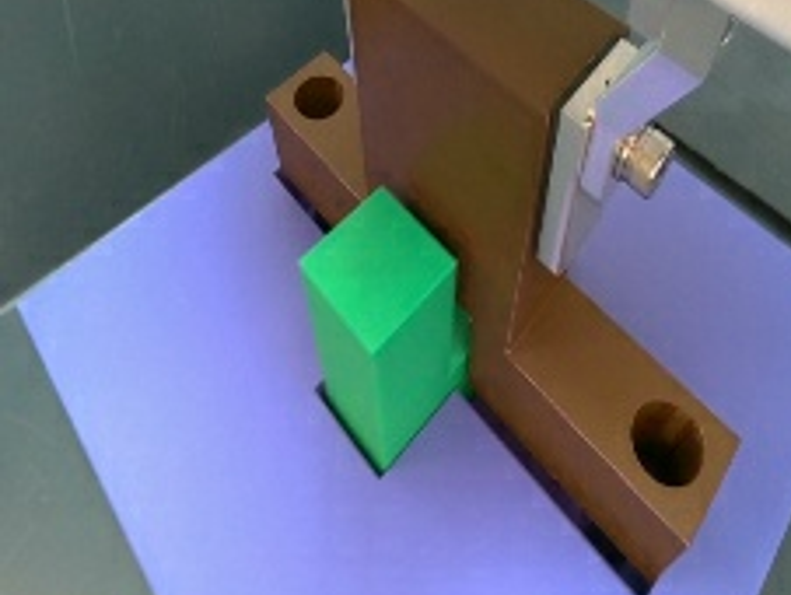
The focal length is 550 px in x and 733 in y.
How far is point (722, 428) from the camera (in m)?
0.151
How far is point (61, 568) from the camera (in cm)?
20.6
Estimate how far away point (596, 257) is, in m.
0.216
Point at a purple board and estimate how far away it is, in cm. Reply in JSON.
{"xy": [180, 355], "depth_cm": 19.0}
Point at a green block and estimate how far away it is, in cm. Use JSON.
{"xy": [390, 334], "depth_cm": 13.6}
